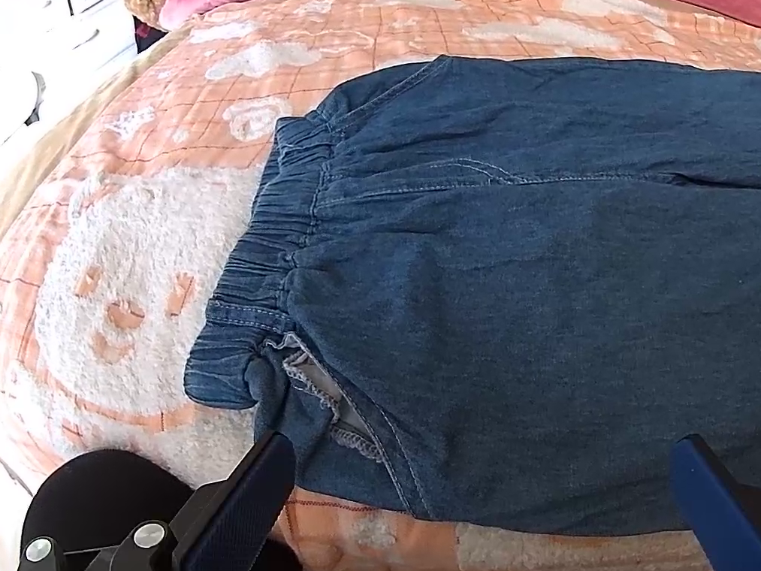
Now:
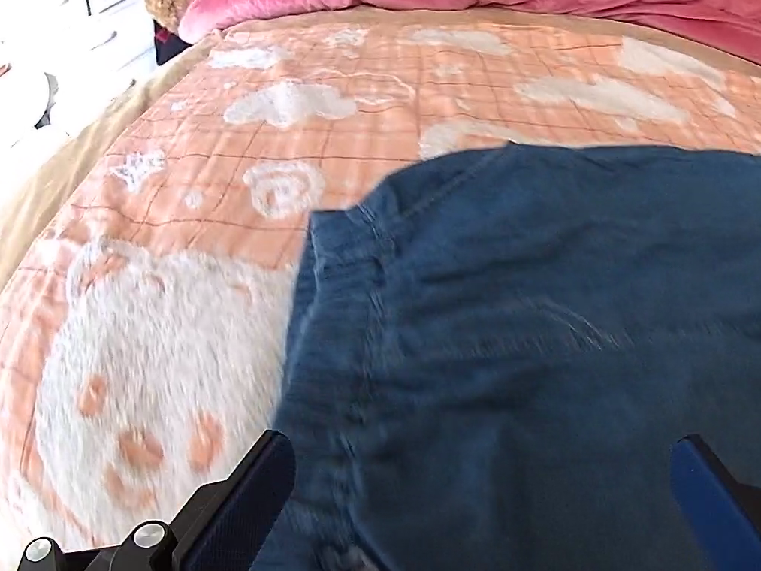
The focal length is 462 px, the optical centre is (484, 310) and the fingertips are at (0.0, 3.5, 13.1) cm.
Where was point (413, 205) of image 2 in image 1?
[360, 105]
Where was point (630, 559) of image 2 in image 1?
[541, 350]
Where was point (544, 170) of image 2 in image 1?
[475, 76]
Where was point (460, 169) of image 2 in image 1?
[402, 78]
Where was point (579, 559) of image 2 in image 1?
[491, 347]
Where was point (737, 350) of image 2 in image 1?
[644, 189]
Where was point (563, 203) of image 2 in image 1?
[490, 97]
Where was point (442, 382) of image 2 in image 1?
[375, 215]
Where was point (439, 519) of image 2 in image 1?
[362, 307]
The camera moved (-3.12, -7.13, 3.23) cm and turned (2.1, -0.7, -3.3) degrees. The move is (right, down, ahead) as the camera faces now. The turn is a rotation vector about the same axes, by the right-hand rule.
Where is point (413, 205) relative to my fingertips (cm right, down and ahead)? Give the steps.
In image 1: (360, 105)
Lens distortion: too large to triangulate
Estimated depth ≈ 25.2 cm
Right of the camera ≈ -4.0 cm
Down from the camera ≈ -5.9 cm
Offset = (right, down, depth) - fingertips = (-4.0, -5.9, 25.2) - (0.0, 3.5, 13.1) = (-4.0, -9.4, 12.1) cm
Between the fingers? no
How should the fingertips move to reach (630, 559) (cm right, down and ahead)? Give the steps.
In image 1: (541, 350)
Lens distortion: too large to triangulate
Estimated depth ≈ 15.2 cm
Right of the camera ≈ 5.6 cm
Down from the camera ≈ 9.5 cm
Offset = (right, down, depth) - fingertips = (5.6, 9.5, 15.2) - (0.0, 3.5, 13.1) = (5.6, 6.0, 2.1) cm
Between the fingers? no
